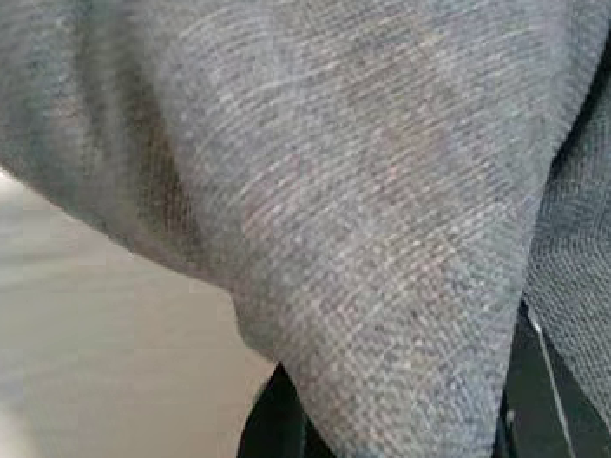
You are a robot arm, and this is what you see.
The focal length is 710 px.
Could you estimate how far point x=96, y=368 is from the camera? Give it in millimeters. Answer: 248 millimeters.
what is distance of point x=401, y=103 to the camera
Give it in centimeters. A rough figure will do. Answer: 7 centimeters.
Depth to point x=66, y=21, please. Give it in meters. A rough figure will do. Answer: 0.09 meters.
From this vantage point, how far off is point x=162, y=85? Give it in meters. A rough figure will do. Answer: 0.07 meters.
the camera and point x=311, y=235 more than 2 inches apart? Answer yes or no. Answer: Yes.
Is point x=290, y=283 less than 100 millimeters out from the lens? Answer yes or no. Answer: Yes.
